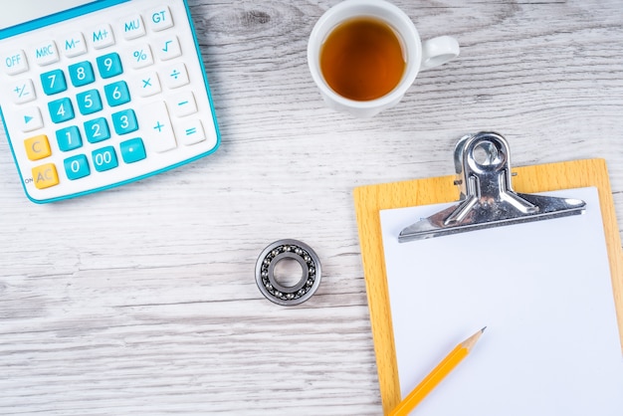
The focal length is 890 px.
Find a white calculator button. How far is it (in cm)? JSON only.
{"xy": [157, 127], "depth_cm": 58.1}
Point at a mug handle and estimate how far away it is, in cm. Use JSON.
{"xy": [438, 51], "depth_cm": 54.0}
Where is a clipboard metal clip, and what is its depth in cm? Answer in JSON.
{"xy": [488, 193], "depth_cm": 57.7}
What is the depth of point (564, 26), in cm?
60.3
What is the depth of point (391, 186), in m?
0.599
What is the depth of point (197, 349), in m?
0.603
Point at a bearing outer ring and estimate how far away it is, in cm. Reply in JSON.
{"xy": [299, 287], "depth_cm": 59.1}
